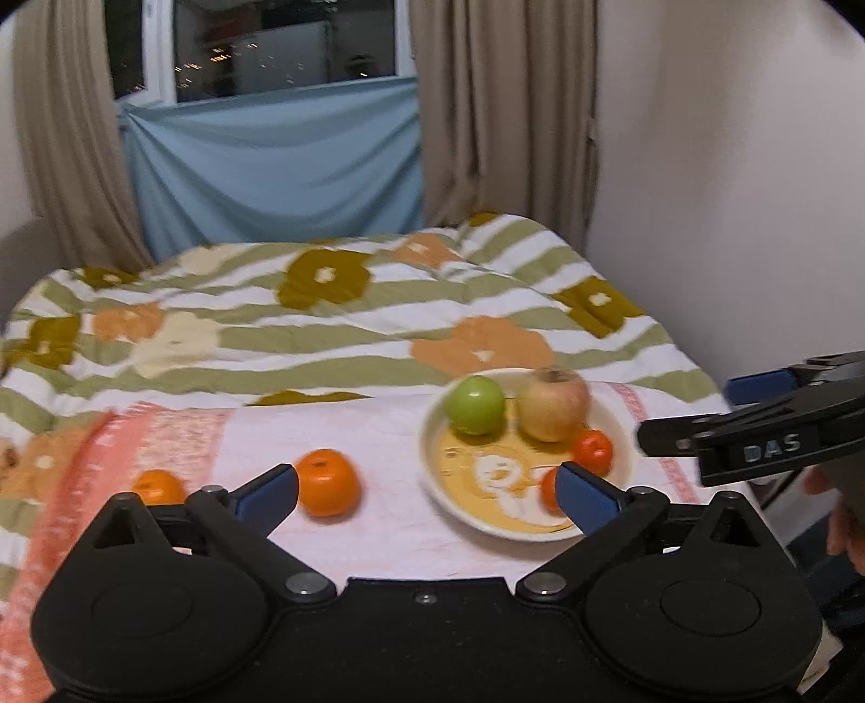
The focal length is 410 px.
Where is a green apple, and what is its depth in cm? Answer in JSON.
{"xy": [476, 404], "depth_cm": 36.3}
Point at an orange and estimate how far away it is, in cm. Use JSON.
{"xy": [328, 477], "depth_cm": 30.4}
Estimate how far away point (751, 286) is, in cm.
71.5
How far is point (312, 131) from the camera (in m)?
1.23
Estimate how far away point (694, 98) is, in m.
0.69
